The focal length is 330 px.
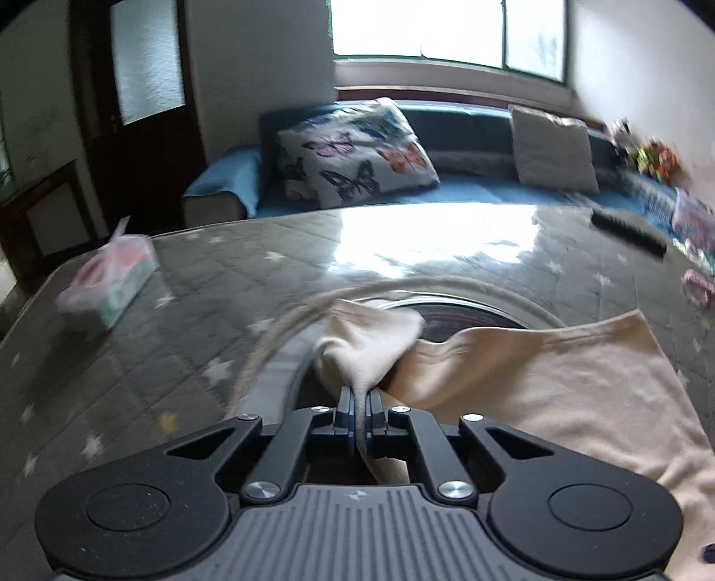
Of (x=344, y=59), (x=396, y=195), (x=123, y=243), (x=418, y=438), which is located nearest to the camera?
(x=418, y=438)

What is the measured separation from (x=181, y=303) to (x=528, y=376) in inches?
13.22

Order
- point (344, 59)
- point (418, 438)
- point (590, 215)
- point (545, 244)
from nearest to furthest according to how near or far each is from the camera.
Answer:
point (418, 438) → point (545, 244) → point (590, 215) → point (344, 59)

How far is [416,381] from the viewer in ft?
0.668

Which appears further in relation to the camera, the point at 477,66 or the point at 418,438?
the point at 477,66

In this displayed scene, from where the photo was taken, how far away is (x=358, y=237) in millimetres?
404

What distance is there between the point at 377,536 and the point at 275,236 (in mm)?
408

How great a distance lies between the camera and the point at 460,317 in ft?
0.955

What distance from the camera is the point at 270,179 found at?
144.1 centimetres

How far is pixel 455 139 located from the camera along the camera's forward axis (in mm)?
1537

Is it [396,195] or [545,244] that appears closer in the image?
[545,244]

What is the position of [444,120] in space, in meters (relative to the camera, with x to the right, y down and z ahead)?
(0.438, -1.015, 1.477)

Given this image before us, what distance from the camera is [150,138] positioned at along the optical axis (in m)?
1.530

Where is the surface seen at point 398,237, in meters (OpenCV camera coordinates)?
(0.046, -0.097, 0.401)

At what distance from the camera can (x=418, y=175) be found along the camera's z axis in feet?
4.434

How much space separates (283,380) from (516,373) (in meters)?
0.181

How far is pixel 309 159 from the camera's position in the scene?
1.271 meters

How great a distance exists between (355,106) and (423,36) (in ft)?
4.055

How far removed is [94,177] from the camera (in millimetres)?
1495

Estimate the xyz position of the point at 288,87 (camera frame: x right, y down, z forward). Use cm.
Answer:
(-38.3, -120.1, 141.9)

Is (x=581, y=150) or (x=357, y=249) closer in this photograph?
(x=357, y=249)

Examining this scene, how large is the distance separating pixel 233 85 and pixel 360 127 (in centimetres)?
77.5

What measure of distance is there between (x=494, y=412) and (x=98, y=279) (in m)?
0.385
